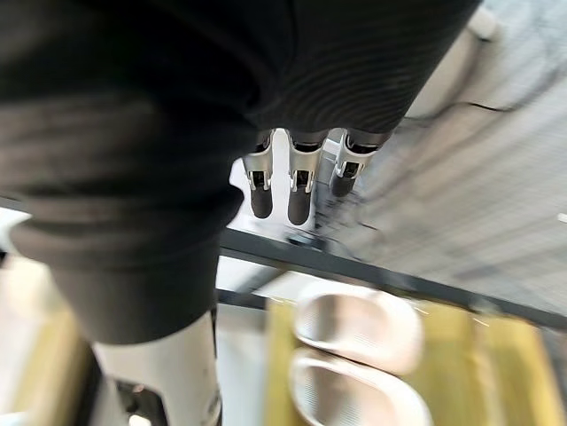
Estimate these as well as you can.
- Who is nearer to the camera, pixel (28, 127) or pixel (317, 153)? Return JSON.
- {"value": "pixel (28, 127)"}
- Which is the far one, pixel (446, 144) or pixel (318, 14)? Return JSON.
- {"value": "pixel (446, 144)"}
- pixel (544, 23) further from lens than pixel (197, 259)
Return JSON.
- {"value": true}
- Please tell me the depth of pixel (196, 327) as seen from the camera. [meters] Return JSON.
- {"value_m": 0.068}
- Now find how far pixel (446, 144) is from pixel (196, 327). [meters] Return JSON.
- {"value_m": 0.978}
